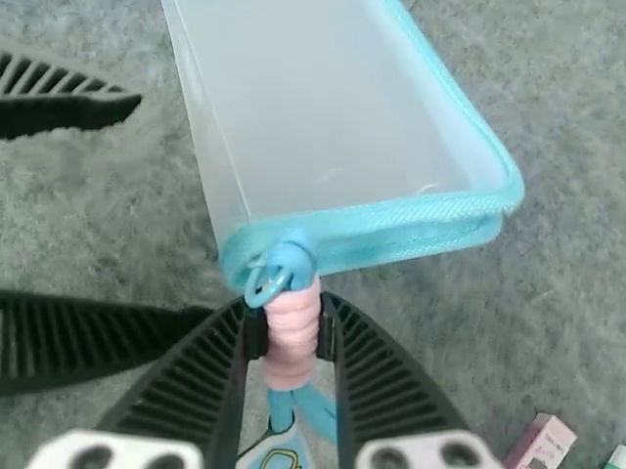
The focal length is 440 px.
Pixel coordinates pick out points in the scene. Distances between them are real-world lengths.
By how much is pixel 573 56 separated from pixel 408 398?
0.292m

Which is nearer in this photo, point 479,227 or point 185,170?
point 479,227

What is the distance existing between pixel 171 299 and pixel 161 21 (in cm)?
15.8

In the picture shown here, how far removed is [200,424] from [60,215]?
18.9cm

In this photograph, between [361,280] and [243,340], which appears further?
[361,280]

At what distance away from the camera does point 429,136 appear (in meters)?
0.246

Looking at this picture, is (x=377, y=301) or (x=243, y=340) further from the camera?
(x=377, y=301)

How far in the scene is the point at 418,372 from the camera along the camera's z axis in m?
0.094

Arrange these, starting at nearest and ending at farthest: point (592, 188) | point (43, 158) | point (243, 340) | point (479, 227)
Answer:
1. point (243, 340)
2. point (479, 227)
3. point (43, 158)
4. point (592, 188)

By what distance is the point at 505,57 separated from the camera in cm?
28.1

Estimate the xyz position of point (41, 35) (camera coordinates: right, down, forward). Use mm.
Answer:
(-155, -110, 242)

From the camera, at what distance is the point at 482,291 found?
0.248 m

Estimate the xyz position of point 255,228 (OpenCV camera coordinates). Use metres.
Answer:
(-0.020, -0.002, 0.132)

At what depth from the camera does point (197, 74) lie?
24.6 cm

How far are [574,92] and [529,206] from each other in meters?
0.087

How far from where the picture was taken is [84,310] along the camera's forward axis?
0.328 ft

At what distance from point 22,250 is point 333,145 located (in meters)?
0.169

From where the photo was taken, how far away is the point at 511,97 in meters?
0.276

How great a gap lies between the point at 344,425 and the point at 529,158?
236 mm

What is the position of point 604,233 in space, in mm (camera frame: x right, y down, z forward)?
(170, -1, 266)

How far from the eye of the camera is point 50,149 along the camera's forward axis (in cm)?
23.1

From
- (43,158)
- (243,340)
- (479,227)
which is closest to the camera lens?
(243,340)

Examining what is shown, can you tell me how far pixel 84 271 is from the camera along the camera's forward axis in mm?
223
